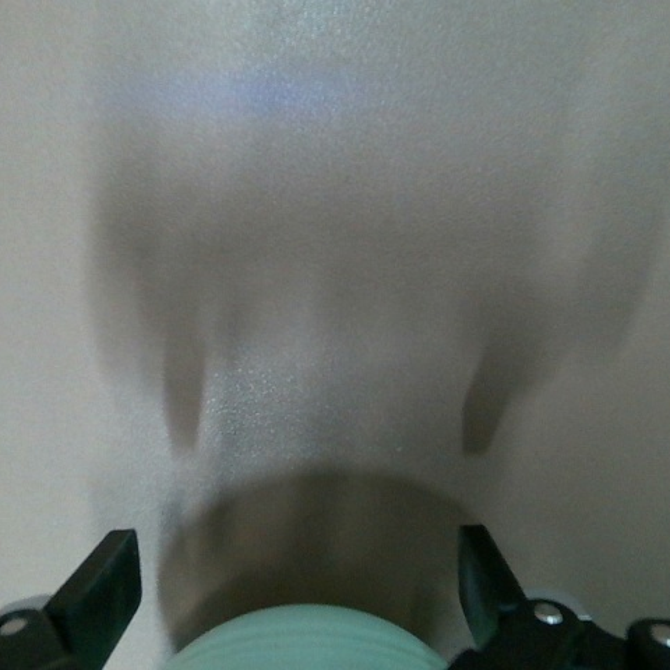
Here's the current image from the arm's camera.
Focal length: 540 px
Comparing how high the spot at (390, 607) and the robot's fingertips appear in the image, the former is lower.
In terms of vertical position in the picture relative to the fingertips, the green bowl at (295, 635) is further down.
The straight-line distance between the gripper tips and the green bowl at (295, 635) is 0.04 meters.
